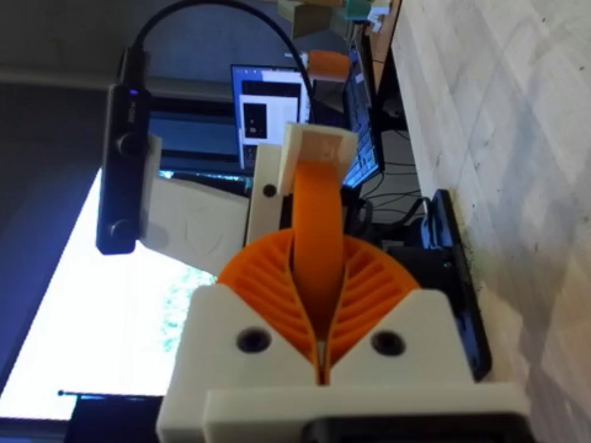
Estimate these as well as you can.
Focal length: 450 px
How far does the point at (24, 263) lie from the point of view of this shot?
117.8 in
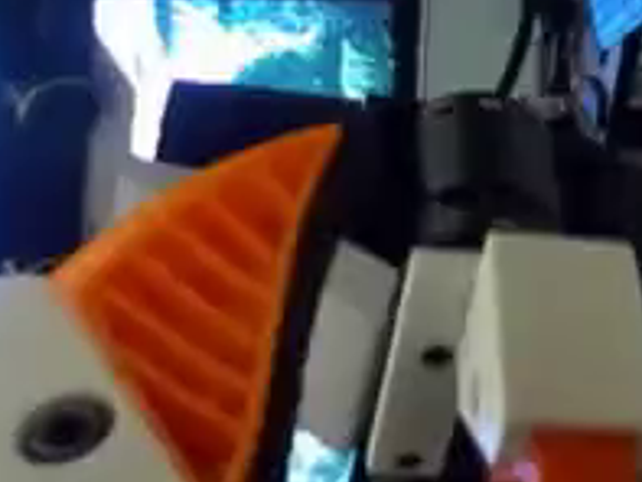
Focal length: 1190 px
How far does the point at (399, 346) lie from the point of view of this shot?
10.8 in
